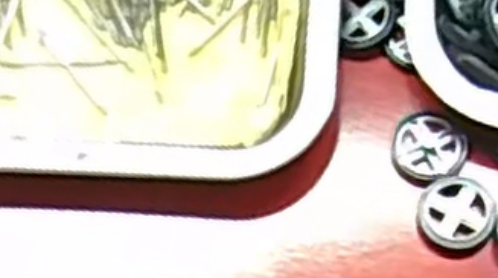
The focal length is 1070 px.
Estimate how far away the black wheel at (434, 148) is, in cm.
38.9
